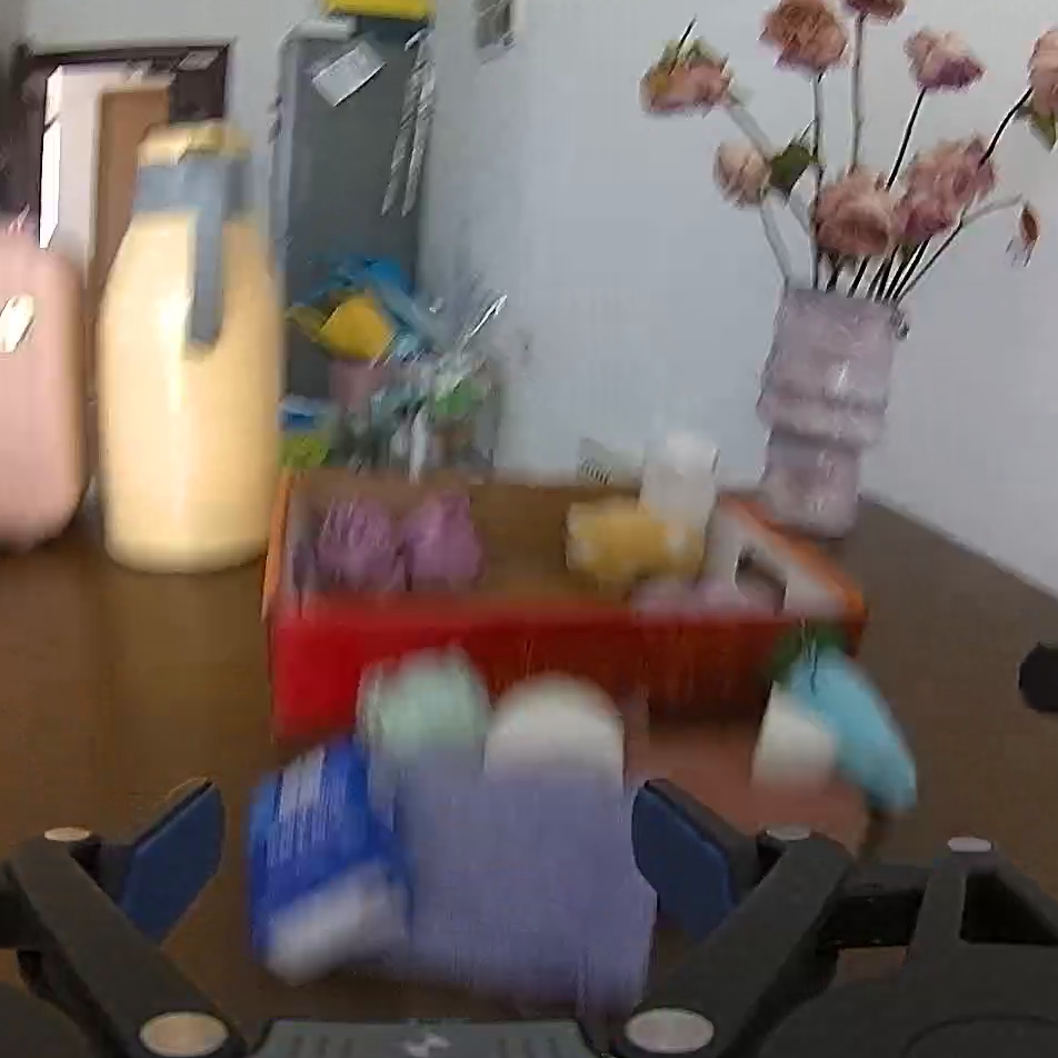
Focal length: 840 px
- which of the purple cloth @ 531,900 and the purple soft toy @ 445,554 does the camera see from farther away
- The purple soft toy.
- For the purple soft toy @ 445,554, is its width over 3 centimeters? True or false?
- True.
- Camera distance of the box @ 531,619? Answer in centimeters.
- 39 centimeters.
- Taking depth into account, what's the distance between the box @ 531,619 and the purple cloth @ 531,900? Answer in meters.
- 0.15 meters.
